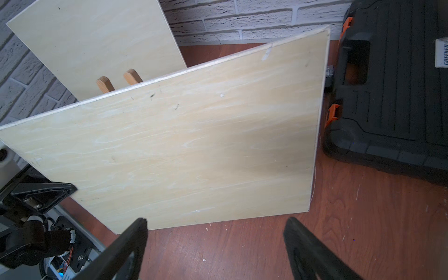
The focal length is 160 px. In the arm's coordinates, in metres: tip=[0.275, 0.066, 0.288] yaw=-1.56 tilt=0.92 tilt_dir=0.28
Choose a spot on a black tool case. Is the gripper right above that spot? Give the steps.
Black tool case: pixel (392, 85)
Spot straight below the gripper: (261, 215)
Offset right in the image ≈ 0.247 m
Offset up in the image ≈ 0.195 m
Image right, in the arm's axes = (cos(yaw), sin(yaw)) = (cos(-1.56), sin(-1.56)) = (0.011, -1.000)
Image up, in the arm's axes = (-sin(yaw), cos(yaw)) = (1.000, 0.011)
Move = offset right * image right + offset up * image up = 0.247 * (0.011, -1.000) + 0.195 * (1.000, 0.011) = (0.198, -0.245) m
Target = tip + move = (0.275, 0.066) + (0.198, -0.245) = (0.473, -0.179) m
Distance to move = sqrt(0.198^2 + (-0.245)^2) = 0.315 m
Lined up (within 0.02 m)? 0.315 >= 0.02, so no
